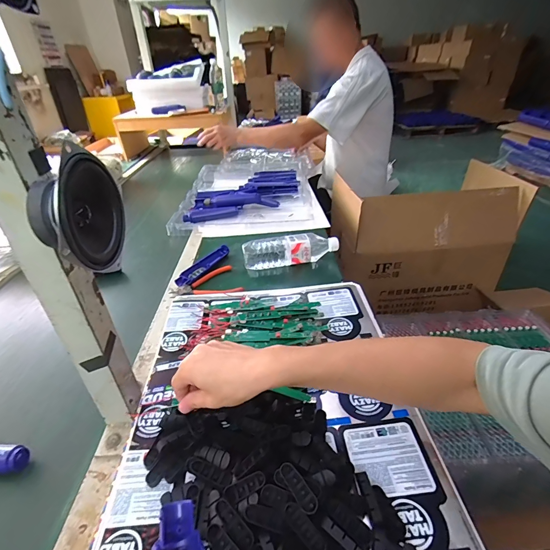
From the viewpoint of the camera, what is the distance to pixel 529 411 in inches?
10.60

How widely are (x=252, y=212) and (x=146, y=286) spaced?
0.426m

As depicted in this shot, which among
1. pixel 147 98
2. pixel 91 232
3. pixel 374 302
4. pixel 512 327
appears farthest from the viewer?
pixel 147 98

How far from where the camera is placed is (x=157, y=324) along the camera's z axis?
607mm

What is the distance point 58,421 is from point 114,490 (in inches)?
6.56

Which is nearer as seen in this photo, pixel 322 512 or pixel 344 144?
pixel 322 512

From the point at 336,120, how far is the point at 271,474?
1267 millimetres

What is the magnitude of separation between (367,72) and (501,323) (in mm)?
1011

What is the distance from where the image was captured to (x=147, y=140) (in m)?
2.090

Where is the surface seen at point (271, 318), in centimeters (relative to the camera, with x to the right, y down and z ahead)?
(-0.6, 7.1, 52.8)

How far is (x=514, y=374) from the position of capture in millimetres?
282

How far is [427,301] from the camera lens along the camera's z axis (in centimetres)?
116.5

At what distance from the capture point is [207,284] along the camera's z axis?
0.727 meters

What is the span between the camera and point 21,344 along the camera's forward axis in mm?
584

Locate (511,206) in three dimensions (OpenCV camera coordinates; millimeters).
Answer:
(750, -216, 1026)

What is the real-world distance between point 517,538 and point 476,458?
25.3cm

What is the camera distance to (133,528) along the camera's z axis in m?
0.334

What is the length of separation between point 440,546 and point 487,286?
3.690 ft

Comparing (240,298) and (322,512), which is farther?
(240,298)

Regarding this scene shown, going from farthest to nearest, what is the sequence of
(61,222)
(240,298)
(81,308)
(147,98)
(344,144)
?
(147,98) > (344,144) > (240,298) > (81,308) > (61,222)

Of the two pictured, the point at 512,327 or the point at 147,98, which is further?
the point at 147,98

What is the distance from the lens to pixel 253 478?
34.0cm

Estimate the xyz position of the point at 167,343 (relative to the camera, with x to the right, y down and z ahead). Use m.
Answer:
(-0.182, 0.116, 0.552)
